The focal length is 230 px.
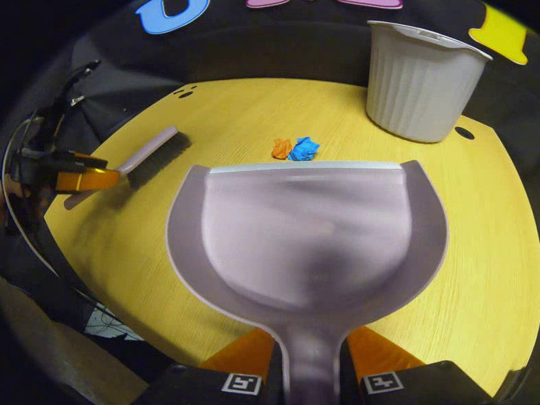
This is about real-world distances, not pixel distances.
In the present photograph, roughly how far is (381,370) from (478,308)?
23.0 centimetres

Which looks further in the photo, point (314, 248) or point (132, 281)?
point (132, 281)

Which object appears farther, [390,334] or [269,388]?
[390,334]

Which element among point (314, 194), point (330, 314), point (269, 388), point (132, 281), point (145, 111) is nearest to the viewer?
point (269, 388)

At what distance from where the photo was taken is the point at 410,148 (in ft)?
1.108

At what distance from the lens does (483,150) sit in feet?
1.010

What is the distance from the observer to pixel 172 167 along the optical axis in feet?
1.332

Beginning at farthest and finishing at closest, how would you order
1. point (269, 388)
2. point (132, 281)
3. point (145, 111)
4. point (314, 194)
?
1. point (145, 111)
2. point (132, 281)
3. point (314, 194)
4. point (269, 388)

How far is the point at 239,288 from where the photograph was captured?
15.7 cm

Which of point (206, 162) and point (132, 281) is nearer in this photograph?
point (132, 281)

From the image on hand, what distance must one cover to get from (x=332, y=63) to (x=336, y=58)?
27 mm

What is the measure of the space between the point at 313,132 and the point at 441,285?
0.360 meters

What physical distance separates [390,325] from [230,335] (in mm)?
177

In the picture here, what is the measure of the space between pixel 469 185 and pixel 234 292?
400 millimetres

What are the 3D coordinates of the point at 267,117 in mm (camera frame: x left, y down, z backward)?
(13, -216, -463)

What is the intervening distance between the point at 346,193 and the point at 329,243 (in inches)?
1.94

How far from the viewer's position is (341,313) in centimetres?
12.5

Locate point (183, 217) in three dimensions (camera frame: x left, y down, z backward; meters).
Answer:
(0.072, 0.012, -0.173)

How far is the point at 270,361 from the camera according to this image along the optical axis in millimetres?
80

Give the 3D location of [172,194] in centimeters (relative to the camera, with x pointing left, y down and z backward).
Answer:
(16.9, -1.9, -35.6)

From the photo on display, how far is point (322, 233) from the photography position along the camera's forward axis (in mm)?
170

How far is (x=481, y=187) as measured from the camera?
0.254 metres

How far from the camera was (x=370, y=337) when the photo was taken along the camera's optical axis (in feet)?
0.304
